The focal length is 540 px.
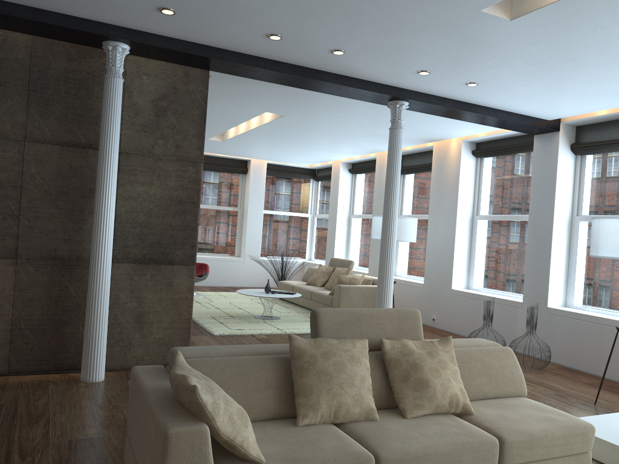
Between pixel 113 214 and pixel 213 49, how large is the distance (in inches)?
67.2

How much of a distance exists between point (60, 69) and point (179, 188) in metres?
1.44

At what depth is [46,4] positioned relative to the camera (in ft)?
13.4

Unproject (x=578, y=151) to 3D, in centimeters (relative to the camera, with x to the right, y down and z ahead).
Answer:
(338, -101, 675)

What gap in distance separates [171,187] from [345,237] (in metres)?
7.20

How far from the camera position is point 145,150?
4983 millimetres

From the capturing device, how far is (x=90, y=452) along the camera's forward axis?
10.5 feet

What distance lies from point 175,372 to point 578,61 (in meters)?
4.11

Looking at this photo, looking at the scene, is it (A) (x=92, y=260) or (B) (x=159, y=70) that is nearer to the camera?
(A) (x=92, y=260)

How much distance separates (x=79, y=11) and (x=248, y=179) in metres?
8.45

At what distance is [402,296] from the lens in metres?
9.48

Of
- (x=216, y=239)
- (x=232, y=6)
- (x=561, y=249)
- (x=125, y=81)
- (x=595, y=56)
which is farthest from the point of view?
(x=216, y=239)

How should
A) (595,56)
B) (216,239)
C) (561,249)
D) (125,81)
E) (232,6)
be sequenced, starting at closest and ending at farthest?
1. (232,6)
2. (595,56)
3. (125,81)
4. (561,249)
5. (216,239)

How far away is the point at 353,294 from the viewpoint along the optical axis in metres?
8.64

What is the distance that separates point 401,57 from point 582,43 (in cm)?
142

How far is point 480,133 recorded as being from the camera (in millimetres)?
8007

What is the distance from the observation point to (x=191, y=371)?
2.49 m

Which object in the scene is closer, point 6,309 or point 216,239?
point 6,309

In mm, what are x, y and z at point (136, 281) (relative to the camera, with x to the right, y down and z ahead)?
(-1605, 458, 4986)

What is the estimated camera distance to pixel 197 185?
5.20 meters

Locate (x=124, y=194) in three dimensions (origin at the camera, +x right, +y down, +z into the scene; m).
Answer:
(-1.70, -0.34, 4.91)

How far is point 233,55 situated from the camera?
4877 millimetres

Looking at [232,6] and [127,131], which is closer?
[232,6]
